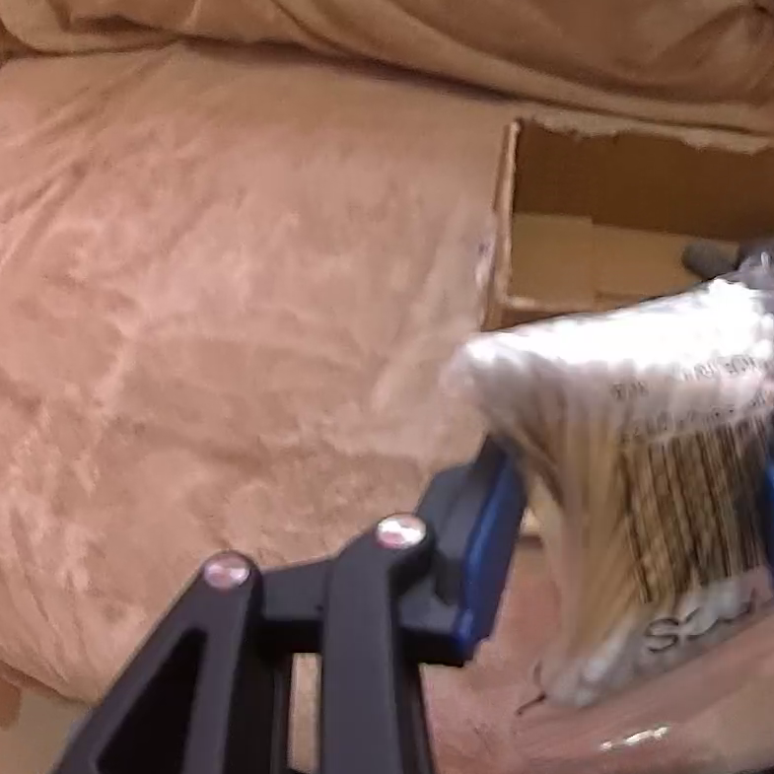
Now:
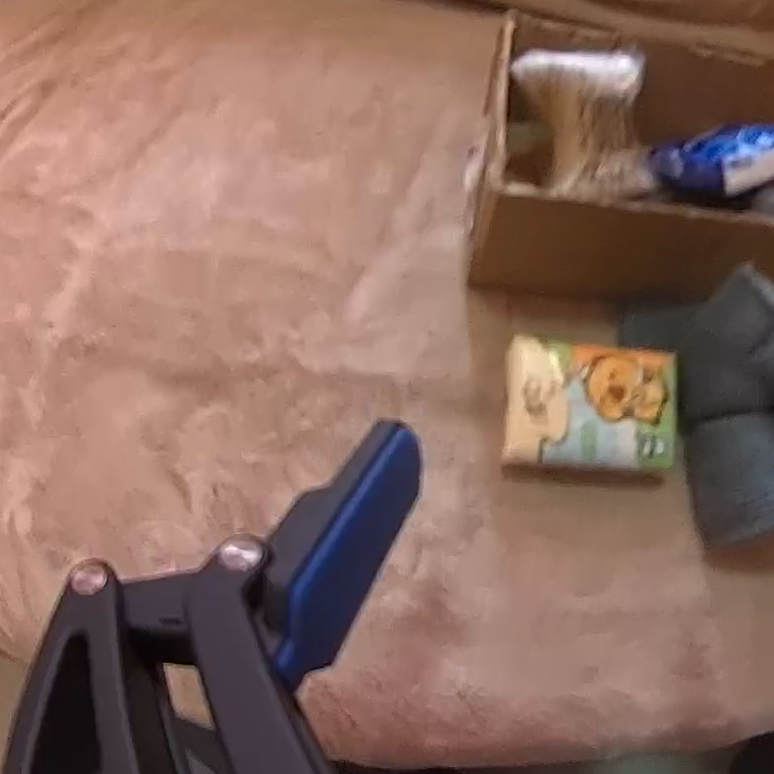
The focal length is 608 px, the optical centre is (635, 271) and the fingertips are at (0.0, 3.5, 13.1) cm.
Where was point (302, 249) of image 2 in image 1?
[329, 341]
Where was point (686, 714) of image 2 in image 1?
[678, 751]
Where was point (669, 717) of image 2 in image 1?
[663, 754]
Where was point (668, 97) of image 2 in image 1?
[665, 189]
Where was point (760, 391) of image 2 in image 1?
[742, 471]
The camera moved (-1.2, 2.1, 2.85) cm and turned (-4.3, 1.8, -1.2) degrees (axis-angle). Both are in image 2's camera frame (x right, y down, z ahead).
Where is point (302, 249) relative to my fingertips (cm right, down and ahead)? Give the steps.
Same point in image 1: (329, 341)
Lens distortion: too large to triangulate
Depth by eye ≈ 24.3 cm
Right of the camera ≈ -14.9 cm
Down from the camera ≈ -0.9 cm
From the fingertips = (right, down, depth) - fingertips = (-14.9, -0.9, 24.3) - (0.0, 3.5, 13.1) = (-14.9, -4.4, 11.2) cm
Between the fingers? no
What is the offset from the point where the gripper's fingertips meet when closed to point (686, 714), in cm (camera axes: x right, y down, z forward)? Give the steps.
Same point in image 1: (678, 751)
Lens distortion: too large to triangulate
Depth by eye ≈ 18.7 cm
Right of the camera ≈ 2.0 cm
Down from the camera ≈ 17.0 cm
From the fingertips = (right, down, depth) - fingertips = (2.0, 17.0, 18.7) - (0.0, 3.5, 13.1) = (2.0, 13.5, 5.6) cm
Between the fingers? no
